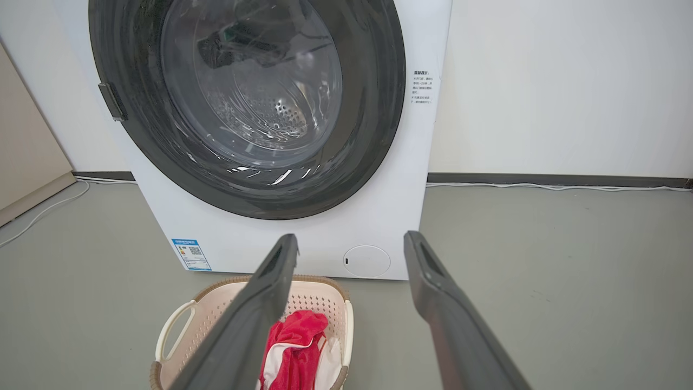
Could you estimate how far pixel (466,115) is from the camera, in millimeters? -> about 947 millimeters
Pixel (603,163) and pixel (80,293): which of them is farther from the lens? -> pixel (603,163)
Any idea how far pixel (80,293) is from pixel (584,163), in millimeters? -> about 1747 millimeters
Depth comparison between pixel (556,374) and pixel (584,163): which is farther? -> pixel (584,163)
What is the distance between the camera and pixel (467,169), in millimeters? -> about 1068 millimeters
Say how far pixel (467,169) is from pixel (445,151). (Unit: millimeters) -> about 123 millimeters
